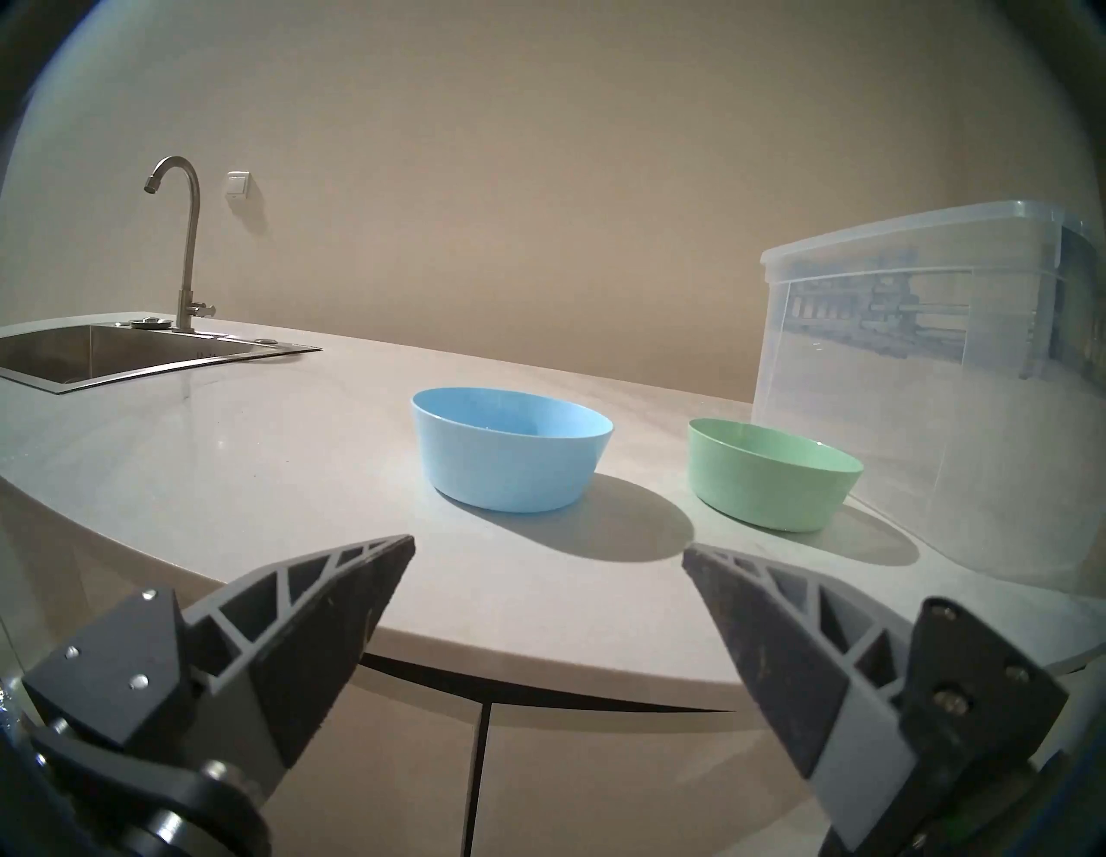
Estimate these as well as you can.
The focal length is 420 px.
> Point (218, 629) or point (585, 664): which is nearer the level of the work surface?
point (585, 664)
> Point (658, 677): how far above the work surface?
0.0cm
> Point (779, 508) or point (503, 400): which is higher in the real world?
point (503, 400)
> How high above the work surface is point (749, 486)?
2.6cm
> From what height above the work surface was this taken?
9.9cm
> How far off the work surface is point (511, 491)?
1.6cm
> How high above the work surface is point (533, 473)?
2.7cm
